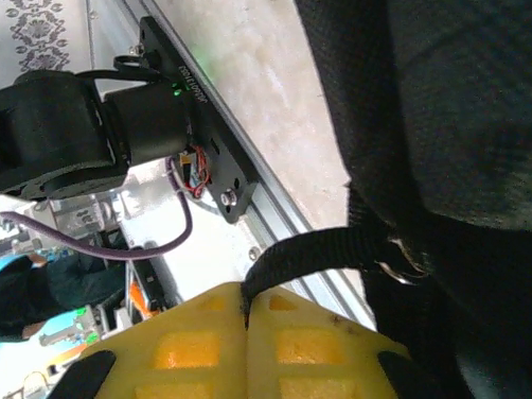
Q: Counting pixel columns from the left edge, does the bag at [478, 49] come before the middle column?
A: no
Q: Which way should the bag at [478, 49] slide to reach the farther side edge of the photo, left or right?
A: left
